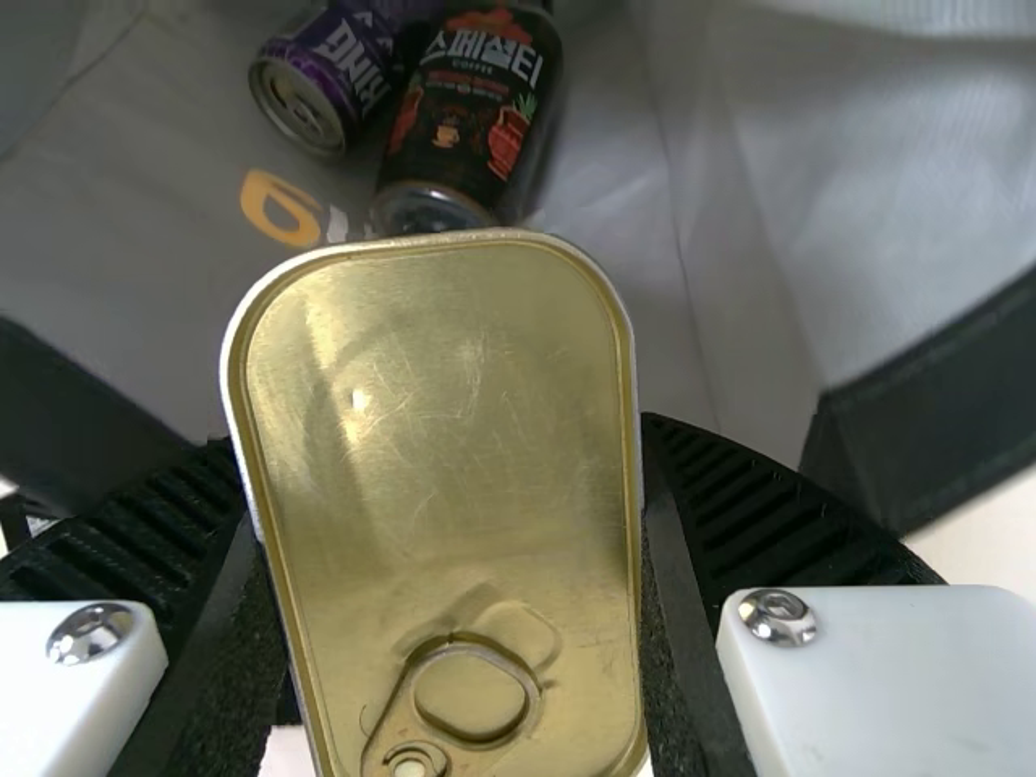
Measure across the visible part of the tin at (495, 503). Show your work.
Actual span ~ 5.5 cm
Edges: (253, 508), (640, 501)
Span in the image = sqrt((640 - 253)**2 + (508 - 501)**2) = 387 px
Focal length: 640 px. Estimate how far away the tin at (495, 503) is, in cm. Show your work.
Depth = focal length * actual span / span in the image = 640 * 5.5 / 387 = 9.1 cm
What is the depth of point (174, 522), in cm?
8.5
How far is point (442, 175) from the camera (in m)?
0.261
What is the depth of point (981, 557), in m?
0.270
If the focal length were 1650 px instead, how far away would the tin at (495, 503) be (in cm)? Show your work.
Depth = focal length * actual span / span in the image = 1650 * 5.5 / 387 = 23.4 cm
